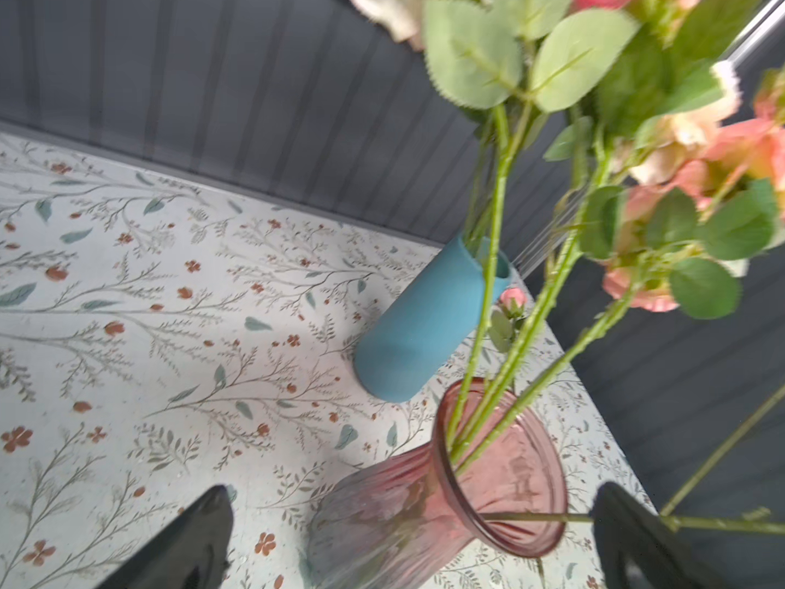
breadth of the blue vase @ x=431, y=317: 83mm
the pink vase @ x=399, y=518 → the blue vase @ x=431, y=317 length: 182mm
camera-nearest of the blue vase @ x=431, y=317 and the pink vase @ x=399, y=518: the pink vase
